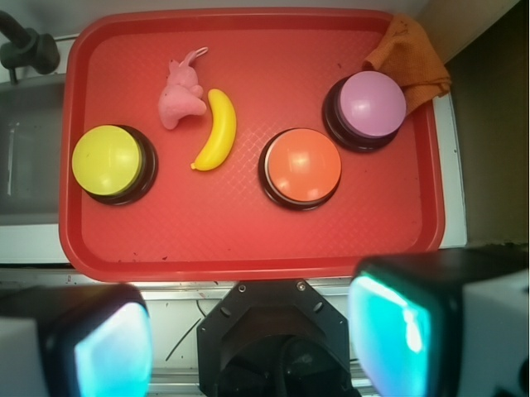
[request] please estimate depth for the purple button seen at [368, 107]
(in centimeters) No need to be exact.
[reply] 27cm.
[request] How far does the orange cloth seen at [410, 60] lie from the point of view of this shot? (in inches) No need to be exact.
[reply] 10in.
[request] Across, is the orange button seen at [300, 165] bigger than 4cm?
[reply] Yes.
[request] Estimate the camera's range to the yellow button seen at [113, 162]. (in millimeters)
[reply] 262mm.
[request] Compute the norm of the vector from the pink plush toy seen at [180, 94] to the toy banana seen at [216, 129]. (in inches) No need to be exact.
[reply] 2in.
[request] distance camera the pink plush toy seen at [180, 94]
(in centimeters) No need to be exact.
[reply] 27cm.
